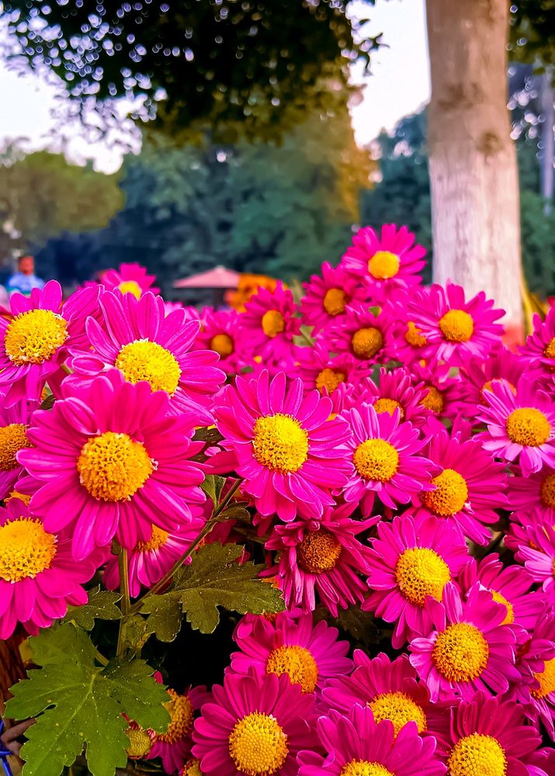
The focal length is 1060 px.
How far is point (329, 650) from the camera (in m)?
0.354
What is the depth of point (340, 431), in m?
0.337
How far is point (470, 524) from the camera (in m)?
0.373
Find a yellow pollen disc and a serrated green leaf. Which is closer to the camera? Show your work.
Yellow pollen disc: at (113, 466), depth ≈ 28.4 cm
Serrated green leaf: at (216, 590), depth ≈ 33.0 cm
Compare the depths: 28.4 < 33.0
Closer: yellow pollen disc
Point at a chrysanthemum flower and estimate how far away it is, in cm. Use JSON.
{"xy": [112, 464], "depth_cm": 28.4}
